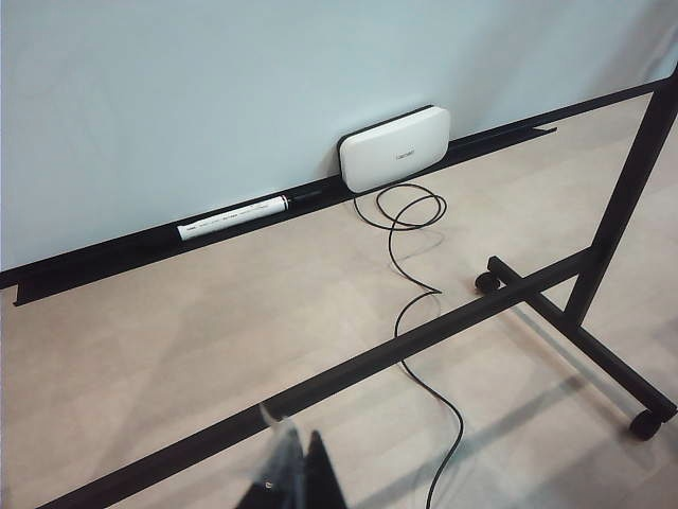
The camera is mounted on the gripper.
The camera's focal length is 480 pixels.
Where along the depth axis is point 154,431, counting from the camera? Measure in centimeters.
Approximately 104.0 centimeters.

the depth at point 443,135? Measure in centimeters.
Approximately 52.5 centimeters.

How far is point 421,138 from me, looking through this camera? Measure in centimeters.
Approximately 50.8 centimeters.

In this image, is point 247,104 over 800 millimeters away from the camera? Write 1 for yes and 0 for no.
0

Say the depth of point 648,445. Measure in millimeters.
Approximately 982 millimeters.

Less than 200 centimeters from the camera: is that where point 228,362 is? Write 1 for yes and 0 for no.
1

